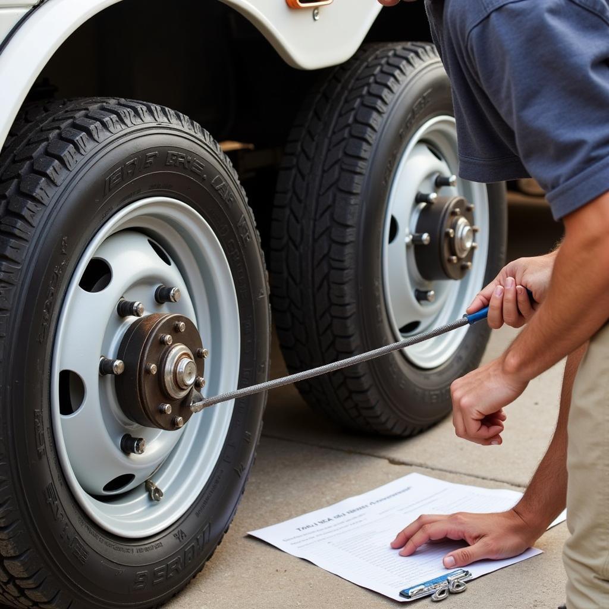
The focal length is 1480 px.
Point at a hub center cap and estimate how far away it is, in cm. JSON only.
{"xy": [159, 370], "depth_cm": 173.1}
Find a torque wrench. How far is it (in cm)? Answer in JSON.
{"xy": [347, 362], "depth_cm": 176.0}
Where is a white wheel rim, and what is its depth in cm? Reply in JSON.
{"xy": [104, 336], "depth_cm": 172.1}
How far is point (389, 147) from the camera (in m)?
2.145
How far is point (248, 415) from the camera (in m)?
1.925
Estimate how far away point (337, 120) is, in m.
2.143
